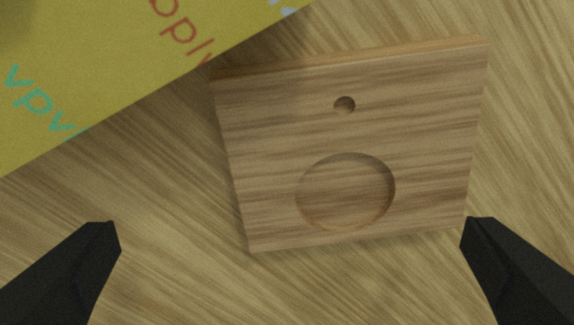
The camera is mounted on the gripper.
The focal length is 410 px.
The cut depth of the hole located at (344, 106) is 0.4 cm.
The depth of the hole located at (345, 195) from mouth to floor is 0.4 cm.
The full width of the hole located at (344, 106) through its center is 0.7 cm.
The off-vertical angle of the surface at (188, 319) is 90°.
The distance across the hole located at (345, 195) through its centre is 3.7 cm.
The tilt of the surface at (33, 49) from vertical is 90°.
